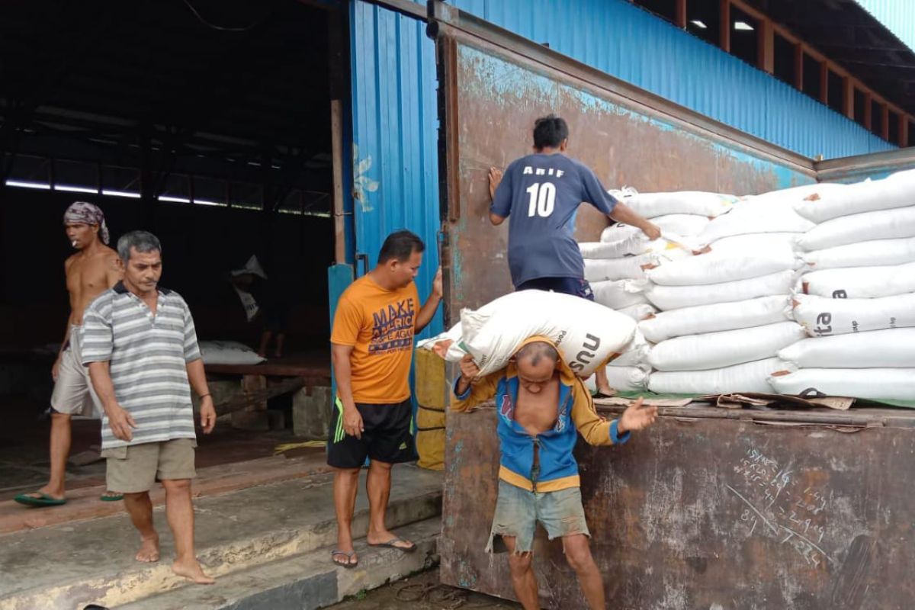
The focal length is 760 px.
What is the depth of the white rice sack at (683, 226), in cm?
389.6
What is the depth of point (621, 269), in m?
3.861
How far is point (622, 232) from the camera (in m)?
4.061
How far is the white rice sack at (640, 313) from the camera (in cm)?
364.6
